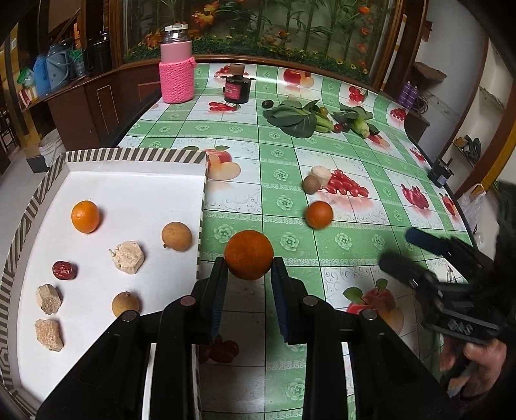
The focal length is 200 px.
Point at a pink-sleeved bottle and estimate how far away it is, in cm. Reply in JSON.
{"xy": [176, 69], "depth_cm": 31.3}
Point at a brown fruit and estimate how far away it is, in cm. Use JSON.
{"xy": [310, 184], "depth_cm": 24.0}
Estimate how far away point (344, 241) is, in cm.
21.2
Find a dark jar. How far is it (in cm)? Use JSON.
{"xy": [237, 86], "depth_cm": 36.7}
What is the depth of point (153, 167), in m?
0.22
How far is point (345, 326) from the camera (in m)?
0.07
